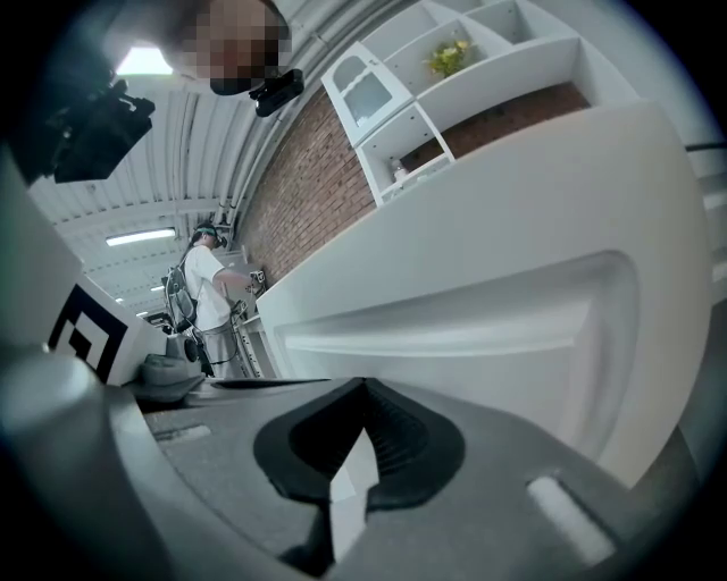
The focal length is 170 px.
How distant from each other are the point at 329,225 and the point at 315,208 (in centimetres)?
23.1

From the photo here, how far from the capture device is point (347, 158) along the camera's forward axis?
961 mm

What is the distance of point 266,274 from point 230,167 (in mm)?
1390

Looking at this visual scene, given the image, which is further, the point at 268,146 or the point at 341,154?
the point at 268,146

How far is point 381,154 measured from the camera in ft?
2.04

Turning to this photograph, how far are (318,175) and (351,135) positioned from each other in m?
0.72

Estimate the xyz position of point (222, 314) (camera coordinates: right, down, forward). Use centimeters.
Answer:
(-91.4, 15.4, 91.0)

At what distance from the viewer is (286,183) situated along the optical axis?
1.42m

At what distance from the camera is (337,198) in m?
1.08

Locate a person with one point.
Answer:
[211,283]

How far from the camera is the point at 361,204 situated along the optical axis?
98.0 centimetres

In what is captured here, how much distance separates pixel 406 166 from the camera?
2.407ft

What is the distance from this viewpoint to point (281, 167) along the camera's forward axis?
56.97 inches

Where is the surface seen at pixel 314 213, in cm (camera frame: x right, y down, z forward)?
(-40.2, -61.3, 126.5)

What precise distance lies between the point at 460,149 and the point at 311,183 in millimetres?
1089

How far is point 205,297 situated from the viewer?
0.85 meters

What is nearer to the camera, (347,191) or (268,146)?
(347,191)

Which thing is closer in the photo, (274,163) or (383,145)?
(383,145)

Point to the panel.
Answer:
(487, 308)
